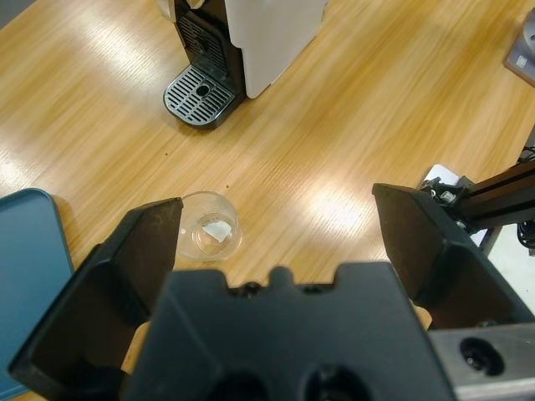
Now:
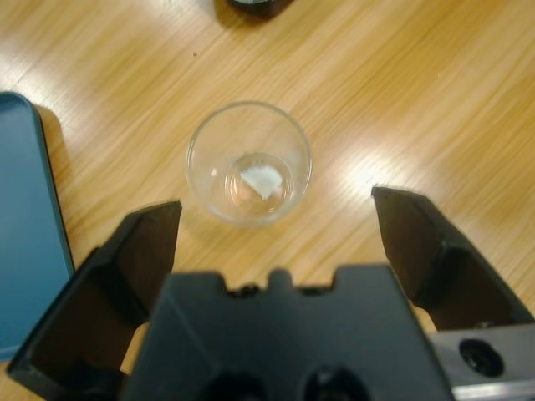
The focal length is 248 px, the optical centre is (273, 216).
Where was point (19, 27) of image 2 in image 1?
[33, 139]
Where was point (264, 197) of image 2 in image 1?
[220, 241]
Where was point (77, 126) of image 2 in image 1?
[84, 208]
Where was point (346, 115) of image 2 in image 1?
[268, 183]
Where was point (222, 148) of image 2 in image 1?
[189, 212]
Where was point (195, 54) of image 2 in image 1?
[166, 154]
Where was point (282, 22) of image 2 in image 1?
[221, 130]
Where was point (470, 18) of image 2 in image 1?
[338, 115]
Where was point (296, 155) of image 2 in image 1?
[239, 212]
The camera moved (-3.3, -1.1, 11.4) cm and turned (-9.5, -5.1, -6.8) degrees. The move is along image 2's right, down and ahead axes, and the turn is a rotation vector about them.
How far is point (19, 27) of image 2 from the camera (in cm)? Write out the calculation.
Same point in image 1: (33, 139)
Lens distortion: too large to triangulate
Depth by eye ≈ 23.6 cm
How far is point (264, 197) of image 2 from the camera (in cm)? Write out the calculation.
Same point in image 1: (220, 241)
Lens distortion: small
Corrected for the turn = (220, 241) rotated by (9.5, 5.1, 6.8) degrees = (243, 195)
Parallax in x = 243 − 264 = -21 px
Pixels from centre = 243 − 273 = -30 px
Depth = (focal length × move right − pixels from centre × move ahead) / parallax = (248 × (-3.3) − (-30) × 11.4) / (-21) = (-818.4 − (-342)) / (-21) = -476.4 / (-21) = 22.7 cm
